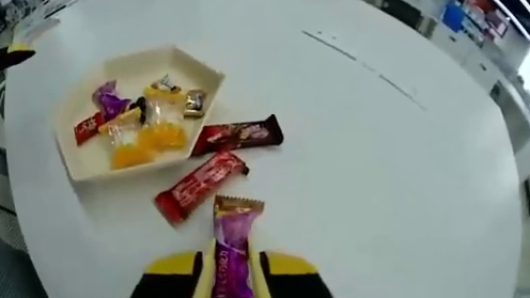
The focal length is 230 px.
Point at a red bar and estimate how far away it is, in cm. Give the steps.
Location: (200, 185)
Endpoints: (163, 213), (238, 157)
Span in pixels = √((238 - 163)² + (213 - 157)²) = 94 px
Actual span ≈ 8.7 cm
Depth = focal length · actual span / span in pixels = 230 · 8.7 / 94 = 21.3 cm
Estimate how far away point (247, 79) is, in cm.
29.9
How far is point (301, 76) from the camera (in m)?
0.31
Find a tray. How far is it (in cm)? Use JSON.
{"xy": [73, 125], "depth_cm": 23.8}
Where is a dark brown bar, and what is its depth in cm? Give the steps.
Location: (237, 134)
Endpoints: (234, 122), (238, 149)
Span in pixels = √((238 - 234)² + (149 - 122)²) = 27 px
Actual span ≈ 2.9 cm
Depth = focal length · actual span / span in pixels = 230 · 2.9 / 27 = 24.7 cm
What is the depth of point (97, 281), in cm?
15.3
